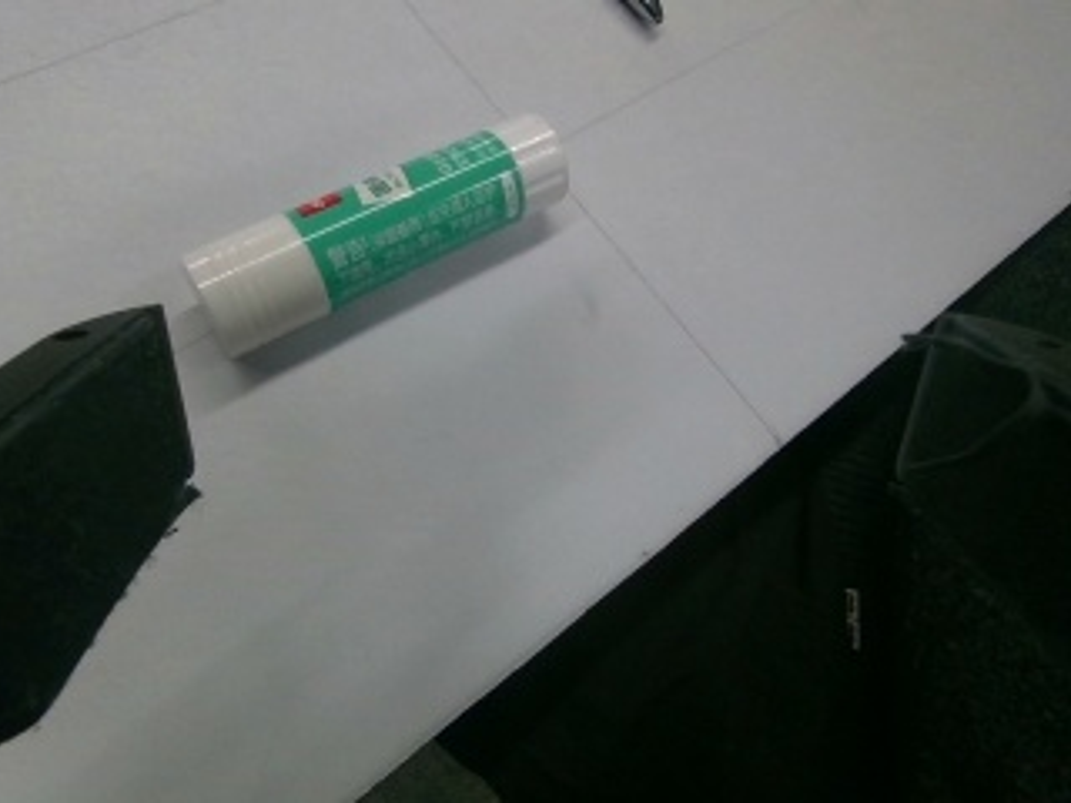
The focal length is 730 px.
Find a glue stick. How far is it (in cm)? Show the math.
Location: (289, 269)
Endpoints: (210, 306), (556, 146)
Apparent size = sqrt((556 - 210)**2 + (306 - 146)**2) = 381 px
True size ~ 9.3 cm
Distance from the camera = focal length * true size / apparent size = 730 * 9.3 / 381 = 17.8 cm
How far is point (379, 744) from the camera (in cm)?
15.2
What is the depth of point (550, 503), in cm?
17.6
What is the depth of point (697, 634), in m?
0.232
